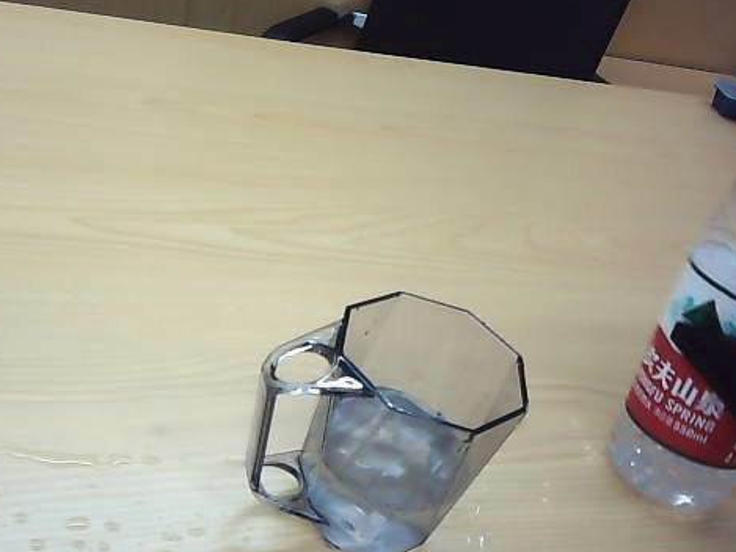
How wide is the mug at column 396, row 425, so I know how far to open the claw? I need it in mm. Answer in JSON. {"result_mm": 92}
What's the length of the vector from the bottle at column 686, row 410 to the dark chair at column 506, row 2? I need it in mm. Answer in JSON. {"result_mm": 1228}
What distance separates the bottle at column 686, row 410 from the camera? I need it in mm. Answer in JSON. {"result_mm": 358}
